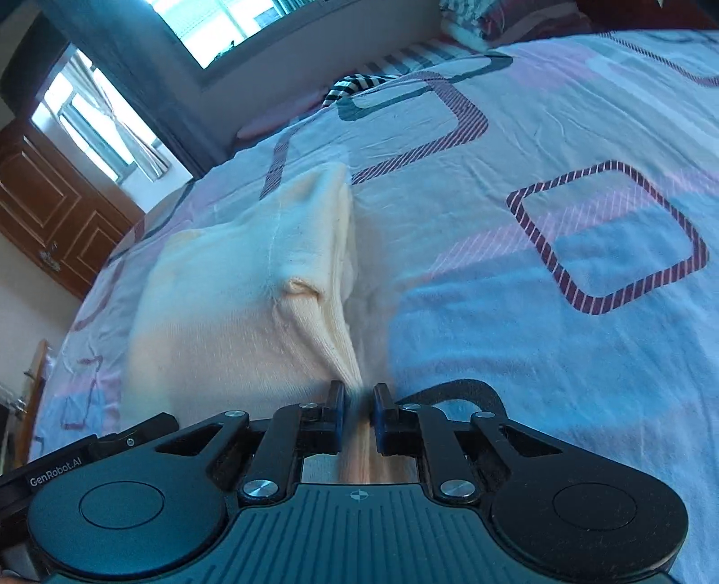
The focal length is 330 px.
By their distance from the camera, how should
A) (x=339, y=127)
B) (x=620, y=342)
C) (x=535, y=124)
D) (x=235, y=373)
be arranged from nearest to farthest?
1. (x=620, y=342)
2. (x=235, y=373)
3. (x=535, y=124)
4. (x=339, y=127)

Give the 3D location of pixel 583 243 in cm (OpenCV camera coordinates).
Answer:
(12.3, -3.7, 15.2)

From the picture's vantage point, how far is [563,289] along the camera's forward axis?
14.5cm

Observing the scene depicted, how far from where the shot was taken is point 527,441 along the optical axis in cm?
7.2

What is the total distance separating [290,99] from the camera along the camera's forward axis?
154.5cm

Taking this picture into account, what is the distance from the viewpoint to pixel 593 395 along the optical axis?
11.2 centimetres

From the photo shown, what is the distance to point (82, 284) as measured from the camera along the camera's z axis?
65.28 inches

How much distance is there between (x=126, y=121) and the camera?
8.674 ft

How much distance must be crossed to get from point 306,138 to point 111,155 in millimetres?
4237

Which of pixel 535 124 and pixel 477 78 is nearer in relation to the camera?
pixel 535 124

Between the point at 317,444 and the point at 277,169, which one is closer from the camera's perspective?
the point at 317,444

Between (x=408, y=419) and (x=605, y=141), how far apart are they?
252 millimetres

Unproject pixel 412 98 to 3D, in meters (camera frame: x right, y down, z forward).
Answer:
(0.065, -0.255, 0.343)

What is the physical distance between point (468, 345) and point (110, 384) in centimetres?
35.4

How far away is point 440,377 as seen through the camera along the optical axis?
0.494 feet

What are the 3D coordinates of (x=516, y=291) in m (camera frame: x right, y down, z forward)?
(0.080, -0.009, 0.157)

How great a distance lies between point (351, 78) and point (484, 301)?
908mm

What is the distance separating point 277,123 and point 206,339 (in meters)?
1.58

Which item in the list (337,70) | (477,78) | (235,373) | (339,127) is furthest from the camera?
(337,70)

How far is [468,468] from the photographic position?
0.204 feet

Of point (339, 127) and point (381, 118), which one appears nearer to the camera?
point (381, 118)

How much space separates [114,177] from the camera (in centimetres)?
313.8

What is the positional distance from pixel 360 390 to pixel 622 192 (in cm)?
20.0
